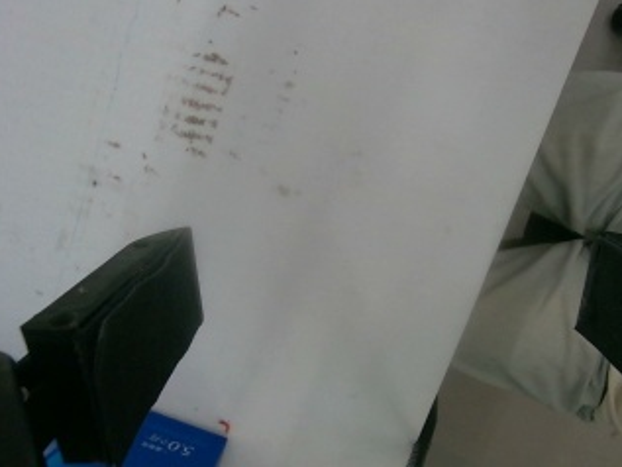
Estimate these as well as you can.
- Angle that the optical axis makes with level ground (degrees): 82°
